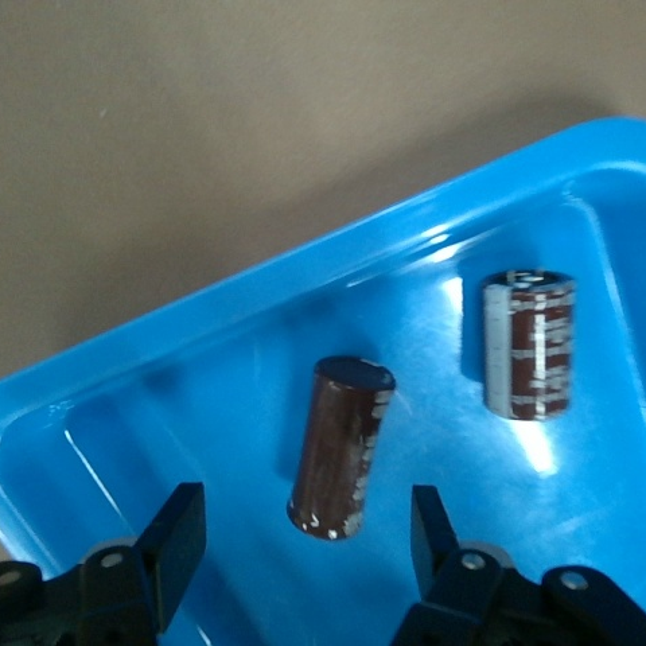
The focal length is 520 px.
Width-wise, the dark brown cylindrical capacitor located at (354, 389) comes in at 2.4 cm.
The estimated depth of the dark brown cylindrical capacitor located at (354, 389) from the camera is 16.9 cm.
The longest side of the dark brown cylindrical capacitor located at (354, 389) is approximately 6.5 cm.
